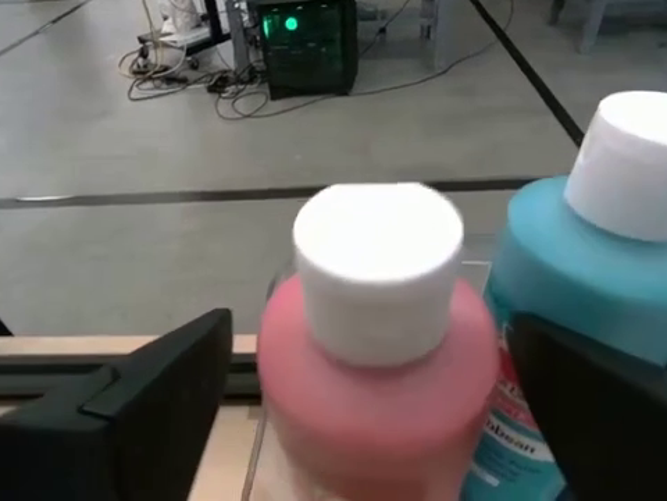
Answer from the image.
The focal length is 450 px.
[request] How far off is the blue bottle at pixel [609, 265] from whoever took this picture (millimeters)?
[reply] 84mm
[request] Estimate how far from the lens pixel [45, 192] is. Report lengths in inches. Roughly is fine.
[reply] 79in
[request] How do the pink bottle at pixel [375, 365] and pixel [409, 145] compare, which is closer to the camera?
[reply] The pink bottle at pixel [375, 365]
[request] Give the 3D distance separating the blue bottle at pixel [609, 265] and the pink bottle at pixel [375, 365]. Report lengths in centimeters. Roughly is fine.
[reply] 5cm
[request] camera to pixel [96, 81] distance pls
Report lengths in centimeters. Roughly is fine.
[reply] 293cm
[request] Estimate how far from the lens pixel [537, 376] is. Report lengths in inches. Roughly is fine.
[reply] 4in
